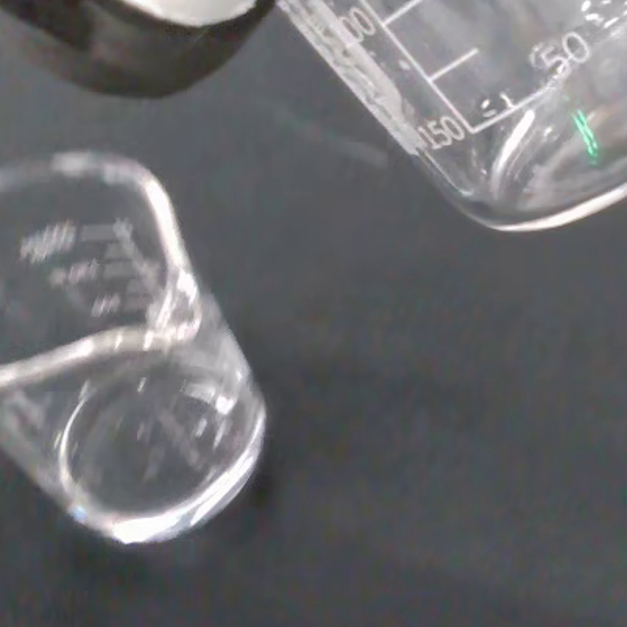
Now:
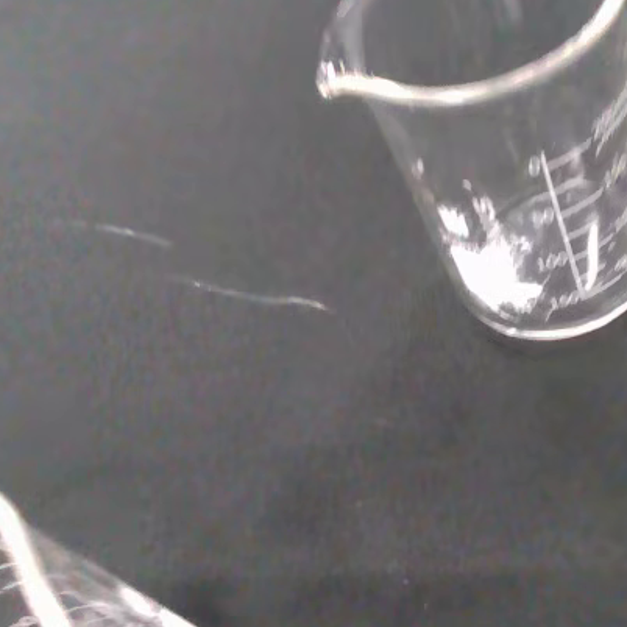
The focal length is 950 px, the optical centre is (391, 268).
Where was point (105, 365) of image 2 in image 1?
[194, 149]
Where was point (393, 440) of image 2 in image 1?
[424, 274]
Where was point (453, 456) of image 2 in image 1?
[469, 298]
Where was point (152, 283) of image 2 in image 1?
[249, 95]
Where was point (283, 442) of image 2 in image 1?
[332, 250]
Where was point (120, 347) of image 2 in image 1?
[211, 138]
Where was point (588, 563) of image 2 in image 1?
[553, 402]
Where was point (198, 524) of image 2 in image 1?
[247, 291]
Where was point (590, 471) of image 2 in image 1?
[575, 339]
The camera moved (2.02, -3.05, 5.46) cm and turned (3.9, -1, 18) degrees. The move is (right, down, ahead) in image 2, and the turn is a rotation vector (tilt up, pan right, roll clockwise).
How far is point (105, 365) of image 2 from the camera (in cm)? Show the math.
Match in image 1: (194, 149)
Lens distortion: small
With the camera's turn undone = (194, 149) rotated by (-3.9, 1, -18) degrees = (195, 277)
Shift in x = 195 - 105 = 90 px
Pixels from centre = 195 - 391 = -196 px
Depth = (focal length × move right - pixels from centre × move ahead) / shift = (950 × 2.02 - (-196) × 5.46) / 90 = (1919 - (-1070.16)) / 90 = 2989.16 / 90 = 33.2 cm
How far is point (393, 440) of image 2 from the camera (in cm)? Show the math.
Match in image 1: (424, 274)
Lens distortion: small
With the camera's turn undone = (424, 274) rotated by (-3.9, 1, -18) degrees = (451, 325)
Shift in y = 325 - 440 = -115 px
Pixels from centre = 325 - 268 = 57 px
Depth = (focal length × move down - pixels from centre × move ahead) / shift = (950 × (-3.05) - 57 × 5.46) / (-115) = (-2897.5 - 311.22) / (-115) = -3208.72 / (-115) = 27.9 cm
